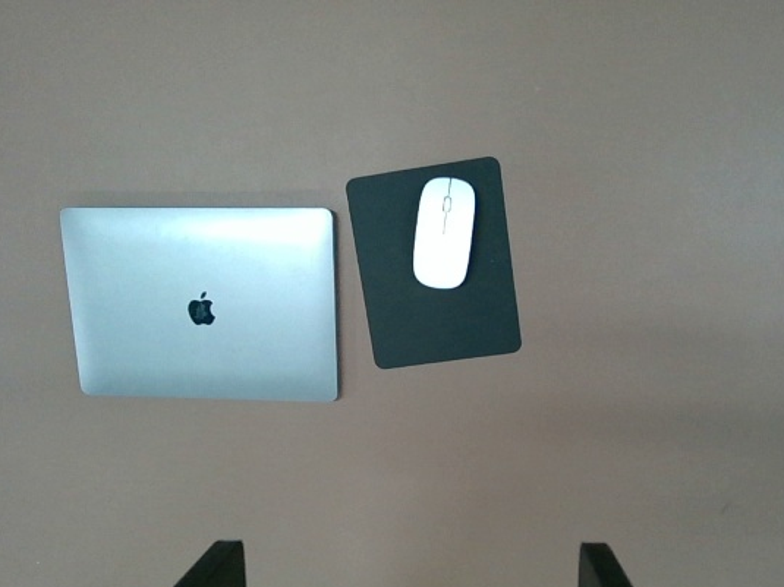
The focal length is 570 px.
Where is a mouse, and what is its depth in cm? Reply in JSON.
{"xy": [447, 198], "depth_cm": 57.8}
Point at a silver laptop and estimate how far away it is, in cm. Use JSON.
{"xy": [200, 300], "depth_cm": 62.6}
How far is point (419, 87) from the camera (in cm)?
57.7
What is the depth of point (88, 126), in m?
0.60
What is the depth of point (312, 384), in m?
0.64
